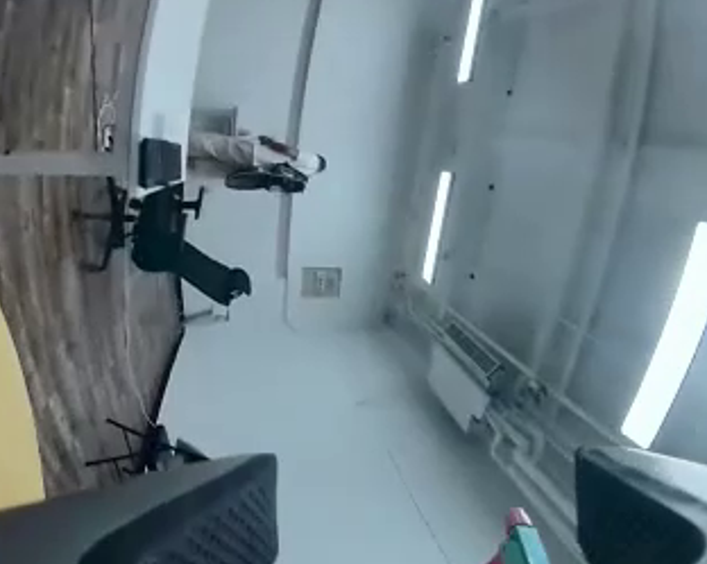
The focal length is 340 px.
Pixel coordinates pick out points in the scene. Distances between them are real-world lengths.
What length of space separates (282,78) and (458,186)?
270.1 cm

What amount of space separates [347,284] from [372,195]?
1.434 metres

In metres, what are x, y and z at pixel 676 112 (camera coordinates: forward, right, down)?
(1.729, 2.392, -1.365)

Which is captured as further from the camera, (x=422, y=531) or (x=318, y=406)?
(x=318, y=406)

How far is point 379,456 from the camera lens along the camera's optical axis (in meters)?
3.119

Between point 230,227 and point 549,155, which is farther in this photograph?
point 230,227

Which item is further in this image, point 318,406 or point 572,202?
point 318,406

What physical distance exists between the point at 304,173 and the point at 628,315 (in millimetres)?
3600

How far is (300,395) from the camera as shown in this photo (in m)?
3.968

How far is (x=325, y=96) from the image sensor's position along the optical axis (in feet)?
14.364

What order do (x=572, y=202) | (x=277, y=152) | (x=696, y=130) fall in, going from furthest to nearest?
(x=277, y=152) > (x=572, y=202) > (x=696, y=130)

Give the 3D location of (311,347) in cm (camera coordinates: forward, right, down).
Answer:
(501.6, -62.0, 94.7)

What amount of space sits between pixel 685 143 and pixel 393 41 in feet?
13.064

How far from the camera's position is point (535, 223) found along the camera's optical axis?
313.5cm

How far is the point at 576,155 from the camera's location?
8.557 feet

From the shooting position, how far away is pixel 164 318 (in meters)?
4.265

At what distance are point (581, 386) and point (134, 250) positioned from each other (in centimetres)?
374.0

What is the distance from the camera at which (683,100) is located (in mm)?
1661

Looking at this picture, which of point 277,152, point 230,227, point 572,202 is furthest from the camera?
point 230,227

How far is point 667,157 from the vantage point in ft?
6.047

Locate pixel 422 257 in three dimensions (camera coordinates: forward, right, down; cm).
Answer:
(492.3, 99.6, -36.9)

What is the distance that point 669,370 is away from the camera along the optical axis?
4.118 ft

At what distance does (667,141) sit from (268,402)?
4593 millimetres
